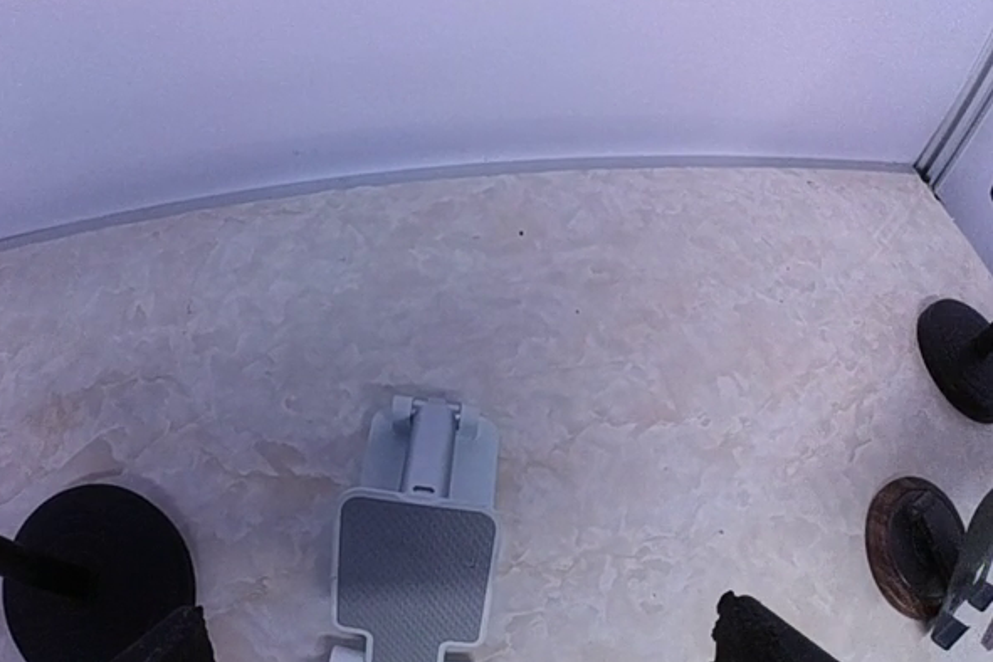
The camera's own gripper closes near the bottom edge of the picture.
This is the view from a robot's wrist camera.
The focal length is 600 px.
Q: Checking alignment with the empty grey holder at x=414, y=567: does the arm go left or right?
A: left
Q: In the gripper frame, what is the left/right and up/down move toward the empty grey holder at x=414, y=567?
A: Move 0.018 meters to the left and 0.088 meters down.
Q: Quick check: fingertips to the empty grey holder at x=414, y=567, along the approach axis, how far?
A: 0.100 meters in the pointing direction.
